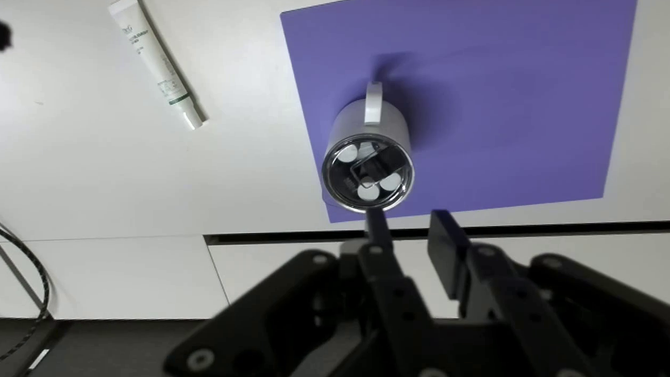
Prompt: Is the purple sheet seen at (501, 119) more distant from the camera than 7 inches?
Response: yes

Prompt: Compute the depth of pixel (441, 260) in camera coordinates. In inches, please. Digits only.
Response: 6.0

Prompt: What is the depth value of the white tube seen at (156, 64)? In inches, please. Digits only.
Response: 16.0

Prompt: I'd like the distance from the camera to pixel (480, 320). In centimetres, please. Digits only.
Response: 10.6

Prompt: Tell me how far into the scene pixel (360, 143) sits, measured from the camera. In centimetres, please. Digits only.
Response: 35.3

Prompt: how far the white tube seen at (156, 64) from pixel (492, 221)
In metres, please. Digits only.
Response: 0.424

